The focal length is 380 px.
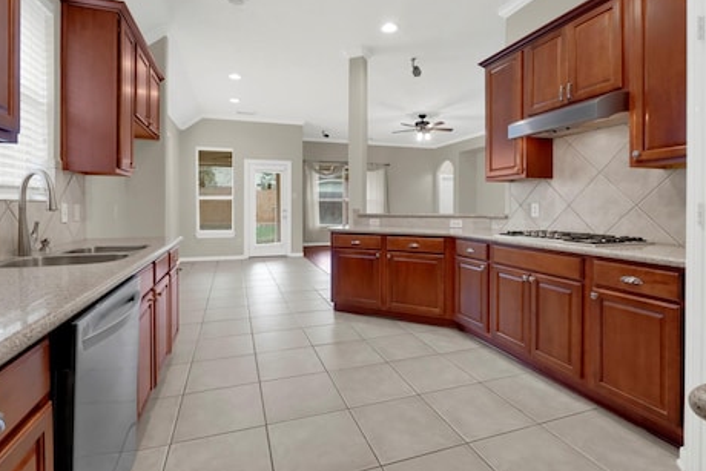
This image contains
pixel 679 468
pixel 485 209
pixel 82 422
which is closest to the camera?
pixel 82 422

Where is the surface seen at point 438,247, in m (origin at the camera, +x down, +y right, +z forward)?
(0.09, 0.74, 3.35)

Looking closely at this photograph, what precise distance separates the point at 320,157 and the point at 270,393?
7.77 m

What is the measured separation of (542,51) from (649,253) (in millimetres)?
1668

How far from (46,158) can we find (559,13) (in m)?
3.72

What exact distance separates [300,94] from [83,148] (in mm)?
4074

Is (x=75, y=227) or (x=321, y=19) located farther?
(x=321, y=19)

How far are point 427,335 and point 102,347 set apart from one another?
255 cm

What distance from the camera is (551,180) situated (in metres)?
3.03

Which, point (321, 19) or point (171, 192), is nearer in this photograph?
point (321, 19)

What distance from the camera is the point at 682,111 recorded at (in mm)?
1853

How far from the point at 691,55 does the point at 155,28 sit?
163 inches

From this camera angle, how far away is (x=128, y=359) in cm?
150

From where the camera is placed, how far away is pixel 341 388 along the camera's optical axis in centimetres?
234

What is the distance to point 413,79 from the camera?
17.2ft

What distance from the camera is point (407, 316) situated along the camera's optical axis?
359 centimetres

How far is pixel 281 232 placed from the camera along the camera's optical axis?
7.92 meters

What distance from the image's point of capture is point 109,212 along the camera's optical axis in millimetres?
3266

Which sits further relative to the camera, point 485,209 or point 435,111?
point 485,209

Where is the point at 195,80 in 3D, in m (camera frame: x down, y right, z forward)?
(-2.23, -2.25, 5.24)

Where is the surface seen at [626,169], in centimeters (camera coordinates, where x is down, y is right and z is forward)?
(-44, 177, 244)

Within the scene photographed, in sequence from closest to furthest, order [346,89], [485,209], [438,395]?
[438,395]
[346,89]
[485,209]

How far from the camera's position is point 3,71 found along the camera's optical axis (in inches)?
45.8
